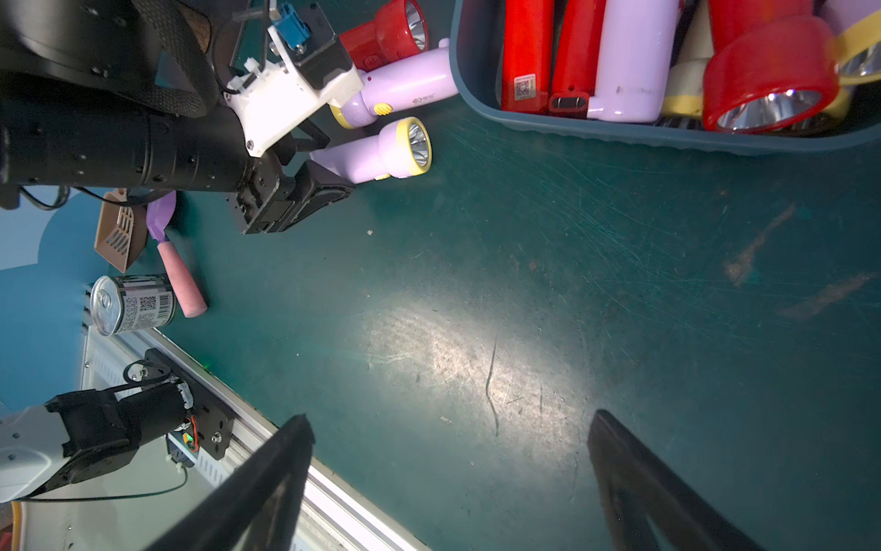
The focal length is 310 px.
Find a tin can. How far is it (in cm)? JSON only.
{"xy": [132, 303], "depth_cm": 41.2}
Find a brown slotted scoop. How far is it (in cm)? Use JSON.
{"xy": [119, 233], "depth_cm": 48.8}
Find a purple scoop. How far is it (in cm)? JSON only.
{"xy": [175, 267], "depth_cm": 41.5}
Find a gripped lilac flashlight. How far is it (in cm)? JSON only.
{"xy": [376, 155], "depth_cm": 27.2}
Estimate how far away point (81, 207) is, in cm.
51.9
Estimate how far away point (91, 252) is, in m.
0.547
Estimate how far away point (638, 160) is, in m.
0.232
